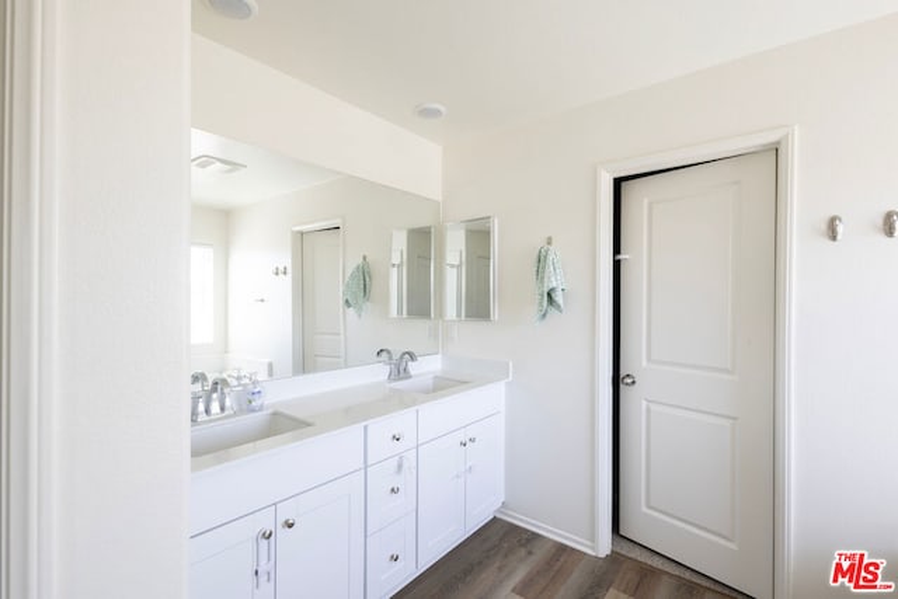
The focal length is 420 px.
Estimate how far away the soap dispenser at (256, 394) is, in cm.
174.6
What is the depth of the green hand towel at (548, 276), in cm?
217.6
